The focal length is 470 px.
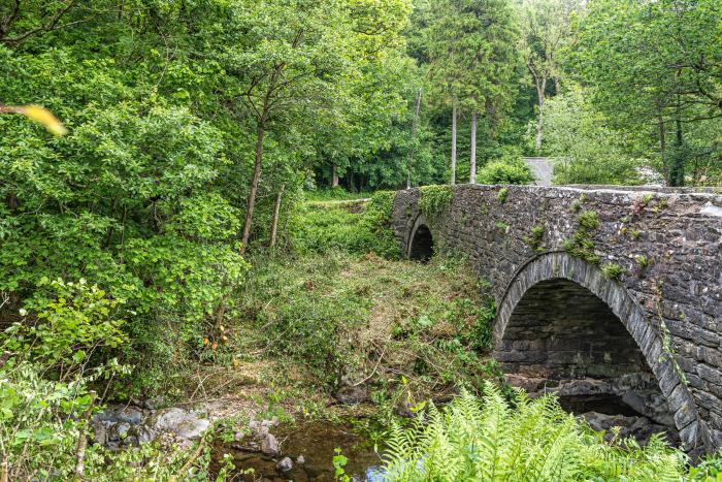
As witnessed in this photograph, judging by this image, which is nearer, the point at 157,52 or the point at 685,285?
the point at 685,285

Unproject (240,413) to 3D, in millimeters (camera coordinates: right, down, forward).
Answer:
(-1837, 2633, 7113)

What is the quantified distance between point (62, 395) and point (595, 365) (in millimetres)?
8636

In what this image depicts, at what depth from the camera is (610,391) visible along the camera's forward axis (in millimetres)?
8641

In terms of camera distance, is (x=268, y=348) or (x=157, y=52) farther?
(x=268, y=348)

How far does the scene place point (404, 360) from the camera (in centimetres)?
838

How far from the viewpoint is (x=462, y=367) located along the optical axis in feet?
27.3

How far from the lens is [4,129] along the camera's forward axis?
209 inches

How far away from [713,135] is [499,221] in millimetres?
8293

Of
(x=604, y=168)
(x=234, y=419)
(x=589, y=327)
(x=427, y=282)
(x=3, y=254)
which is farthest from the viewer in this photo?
(x=604, y=168)

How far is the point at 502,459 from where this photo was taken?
2.86 metres

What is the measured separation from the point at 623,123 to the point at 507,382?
855cm

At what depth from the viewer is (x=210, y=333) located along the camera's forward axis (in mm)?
8352

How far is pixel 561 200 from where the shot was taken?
21.5 feet

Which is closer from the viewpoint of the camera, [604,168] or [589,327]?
[589,327]

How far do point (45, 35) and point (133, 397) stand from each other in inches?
216

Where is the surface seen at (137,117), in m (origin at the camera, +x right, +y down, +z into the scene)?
(-2.70, -1.50, 5.62)

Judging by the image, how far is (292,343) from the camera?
28.3 ft

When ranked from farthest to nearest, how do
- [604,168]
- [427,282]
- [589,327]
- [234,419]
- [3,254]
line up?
[604,168], [427,282], [589,327], [234,419], [3,254]

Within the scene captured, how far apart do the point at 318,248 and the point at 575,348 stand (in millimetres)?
10554

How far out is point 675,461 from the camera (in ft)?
9.07

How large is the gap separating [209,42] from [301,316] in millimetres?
5160

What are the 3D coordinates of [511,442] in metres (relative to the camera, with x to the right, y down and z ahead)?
(0.97, 1.30, 3.01)
